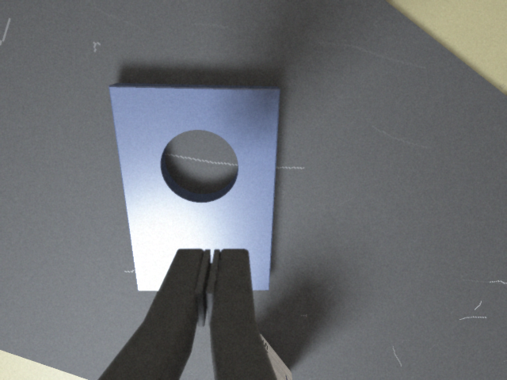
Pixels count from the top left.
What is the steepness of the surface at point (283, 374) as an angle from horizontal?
Roughly 90 degrees

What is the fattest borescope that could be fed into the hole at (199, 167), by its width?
Roughly 1.3 inches

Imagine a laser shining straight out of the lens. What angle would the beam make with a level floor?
Roughly 66 degrees

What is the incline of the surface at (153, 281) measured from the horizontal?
Roughly 0 degrees

